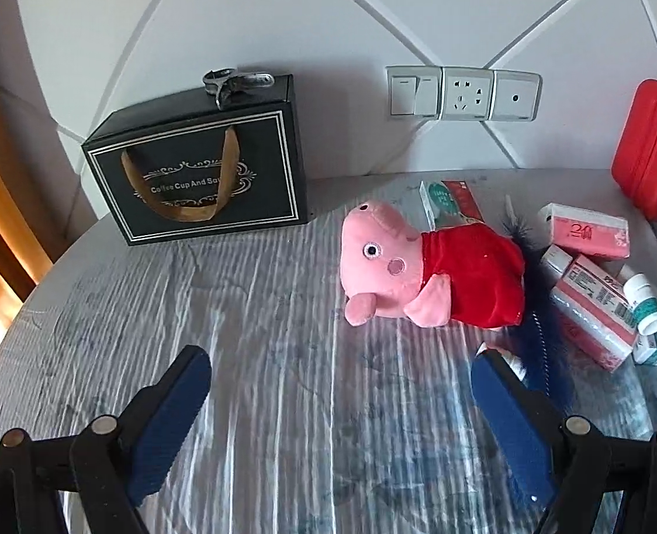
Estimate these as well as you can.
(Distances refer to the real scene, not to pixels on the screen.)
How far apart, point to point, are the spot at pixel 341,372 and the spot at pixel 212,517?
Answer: 184 millimetres.
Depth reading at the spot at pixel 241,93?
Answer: 374 millimetres.
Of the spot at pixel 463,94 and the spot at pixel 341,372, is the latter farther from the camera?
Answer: No.
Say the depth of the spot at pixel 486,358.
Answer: 101 millimetres.
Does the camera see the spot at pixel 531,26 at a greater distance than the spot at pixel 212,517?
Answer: Yes.
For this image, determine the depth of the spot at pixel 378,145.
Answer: 518 millimetres.
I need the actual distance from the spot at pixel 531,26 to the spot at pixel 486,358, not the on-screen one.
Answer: 521 millimetres.
